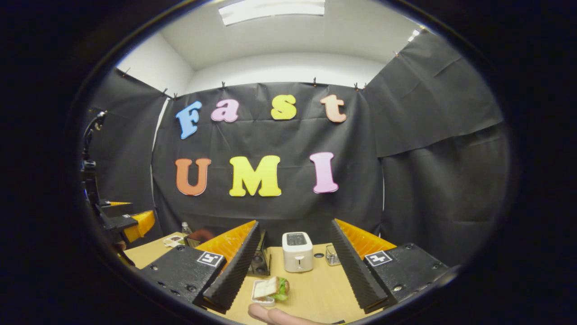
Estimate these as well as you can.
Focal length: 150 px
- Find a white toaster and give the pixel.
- (297, 252)
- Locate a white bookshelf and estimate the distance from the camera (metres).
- white bookshelf not found
